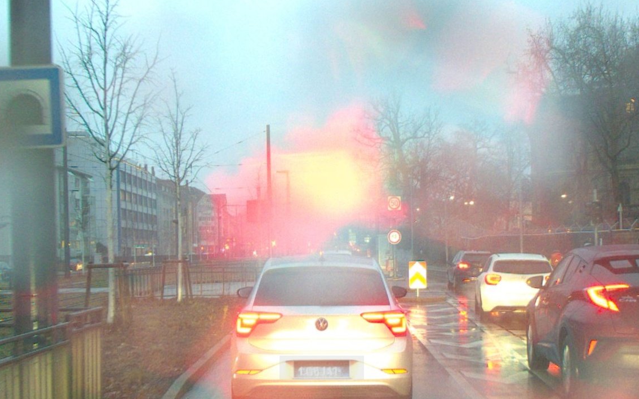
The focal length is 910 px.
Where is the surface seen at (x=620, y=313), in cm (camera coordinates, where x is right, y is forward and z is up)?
(275, 817, -100)

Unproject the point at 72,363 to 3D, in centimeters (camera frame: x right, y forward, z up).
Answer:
(-192, 714, -122)

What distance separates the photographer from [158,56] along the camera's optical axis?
7285 millimetres

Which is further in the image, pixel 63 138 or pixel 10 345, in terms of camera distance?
pixel 10 345

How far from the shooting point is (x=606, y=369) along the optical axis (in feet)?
26.5

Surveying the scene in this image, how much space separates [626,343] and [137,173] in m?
4.51

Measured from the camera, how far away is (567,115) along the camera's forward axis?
54.1m

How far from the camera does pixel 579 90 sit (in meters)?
54.7

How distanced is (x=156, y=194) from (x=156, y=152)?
31 cm

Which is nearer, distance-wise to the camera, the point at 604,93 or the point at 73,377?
the point at 73,377

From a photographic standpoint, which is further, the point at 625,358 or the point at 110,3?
the point at 625,358

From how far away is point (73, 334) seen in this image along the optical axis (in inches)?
279

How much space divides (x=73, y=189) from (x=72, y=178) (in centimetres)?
10

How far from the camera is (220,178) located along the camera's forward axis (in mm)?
7410

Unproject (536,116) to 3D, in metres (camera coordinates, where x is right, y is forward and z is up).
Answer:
(14.37, 59.98, 5.24)

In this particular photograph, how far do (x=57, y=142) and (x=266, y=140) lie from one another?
1.62m

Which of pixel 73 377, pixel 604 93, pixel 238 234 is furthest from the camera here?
pixel 604 93

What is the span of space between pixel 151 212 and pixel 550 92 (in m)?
56.1

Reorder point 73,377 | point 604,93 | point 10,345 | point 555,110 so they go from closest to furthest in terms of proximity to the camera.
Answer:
point 73,377
point 10,345
point 604,93
point 555,110

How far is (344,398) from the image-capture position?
770cm

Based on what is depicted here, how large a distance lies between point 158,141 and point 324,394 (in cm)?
244

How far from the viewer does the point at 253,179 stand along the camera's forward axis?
755cm

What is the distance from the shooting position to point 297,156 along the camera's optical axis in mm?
7724
